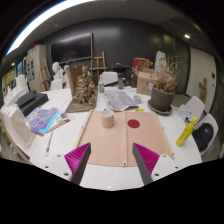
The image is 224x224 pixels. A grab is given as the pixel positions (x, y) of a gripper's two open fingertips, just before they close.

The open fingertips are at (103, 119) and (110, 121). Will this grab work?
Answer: No

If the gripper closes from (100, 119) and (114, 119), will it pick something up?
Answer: Yes

